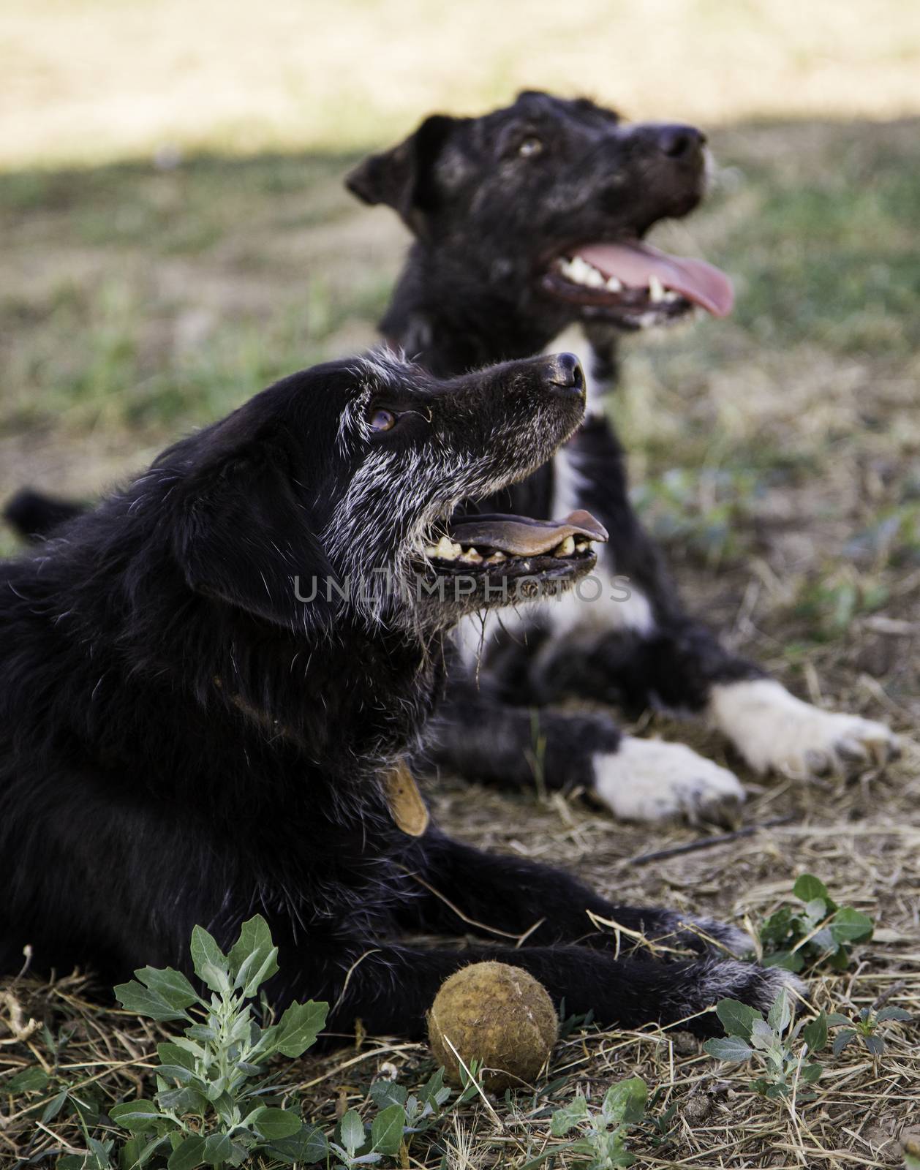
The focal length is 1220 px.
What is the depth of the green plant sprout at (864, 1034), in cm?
215.6
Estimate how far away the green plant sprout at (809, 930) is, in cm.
247.7
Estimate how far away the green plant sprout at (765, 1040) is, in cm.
207.2
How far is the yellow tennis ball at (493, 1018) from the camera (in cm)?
216.4
